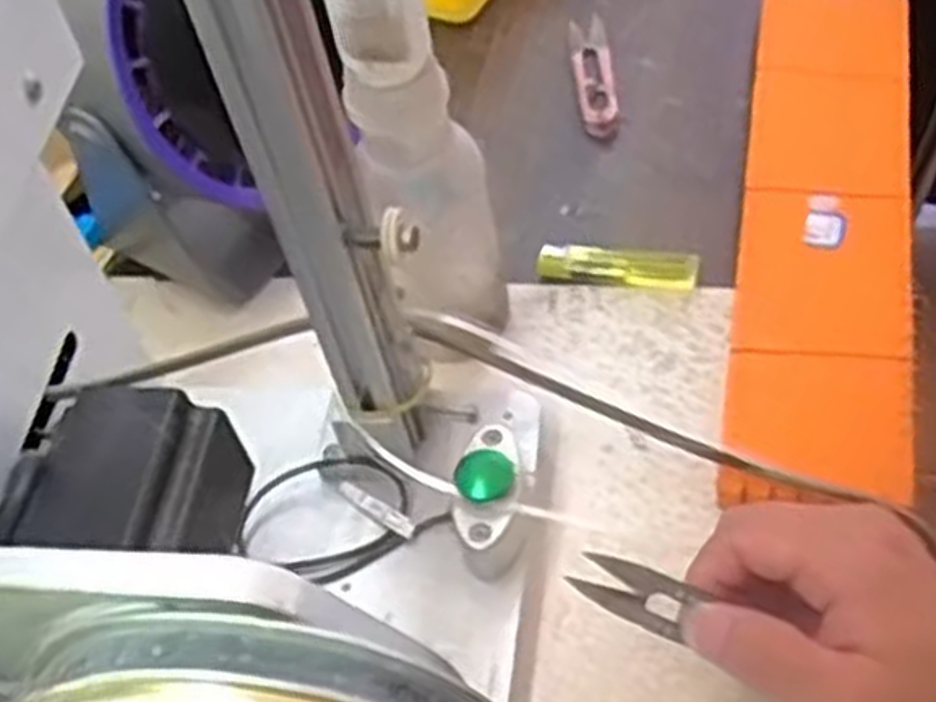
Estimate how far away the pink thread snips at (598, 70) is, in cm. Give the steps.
Edges: (589, 16), (609, 142)
True span ≈ 7.1 cm
Span in pixels = √((609 − 589)² + (142 − 16)²) = 128 px
Focal length ≈ 1170 px
Depth = focal length × true span / span in pixels = 1170 × 7.1 / 128 = 64.9 cm
